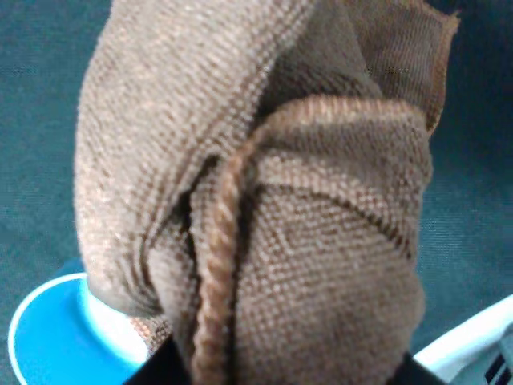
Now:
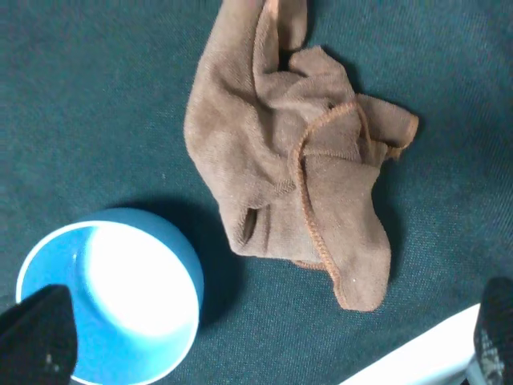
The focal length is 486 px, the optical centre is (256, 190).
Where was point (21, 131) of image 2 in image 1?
out of view
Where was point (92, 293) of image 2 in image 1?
[99, 327]
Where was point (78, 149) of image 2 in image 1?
[59, 183]
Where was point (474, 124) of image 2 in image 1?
[501, 111]
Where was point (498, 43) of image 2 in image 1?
out of view
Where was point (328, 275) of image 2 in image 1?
hidden
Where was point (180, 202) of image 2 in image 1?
hidden
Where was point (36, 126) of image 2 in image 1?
[11, 163]
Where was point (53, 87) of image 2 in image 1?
[21, 120]
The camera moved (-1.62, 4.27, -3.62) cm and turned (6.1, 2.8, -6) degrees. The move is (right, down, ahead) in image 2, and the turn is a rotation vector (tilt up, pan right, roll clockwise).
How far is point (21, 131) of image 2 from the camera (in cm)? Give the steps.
Same point in image 1: out of view, so can't triangulate
Estimated depth ≈ 33.8 cm
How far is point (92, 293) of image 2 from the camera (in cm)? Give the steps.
Same point in image 1: (99, 327)
Lens distortion: small
Without the rotation = (99, 327) rotated by (-6.1, -2.8, 6) degrees = (49, 368)
Parallax in y = 368 - 293 = 75 px
Pixels from centre = 368 - 190 = 178 px
Depth = (focal length * move down - pixels from centre * move ahead) / parallax = (486 * 4.27 - 178 * (-3.62)) / 75 = (2075.22 - (-644.36)) / 75 = 2719.58 / 75 = 36.3 cm
